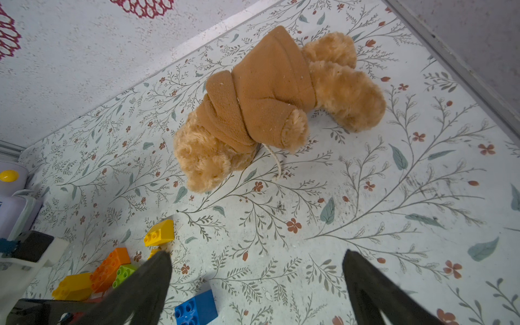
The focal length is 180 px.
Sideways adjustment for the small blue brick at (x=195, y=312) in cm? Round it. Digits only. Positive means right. -8
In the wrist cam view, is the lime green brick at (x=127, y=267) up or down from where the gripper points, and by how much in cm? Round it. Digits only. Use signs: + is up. -20
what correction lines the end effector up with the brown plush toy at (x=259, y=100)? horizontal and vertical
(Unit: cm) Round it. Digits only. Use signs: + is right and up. (+0, +5)
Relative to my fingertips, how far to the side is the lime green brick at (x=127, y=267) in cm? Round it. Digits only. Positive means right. -22
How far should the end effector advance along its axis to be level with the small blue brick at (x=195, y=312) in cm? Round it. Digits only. 6
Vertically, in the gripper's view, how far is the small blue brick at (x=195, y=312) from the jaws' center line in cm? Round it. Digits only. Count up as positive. -17
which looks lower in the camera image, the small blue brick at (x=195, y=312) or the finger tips the small blue brick at (x=195, y=312)
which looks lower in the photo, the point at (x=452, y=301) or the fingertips the point at (x=452, y=301)
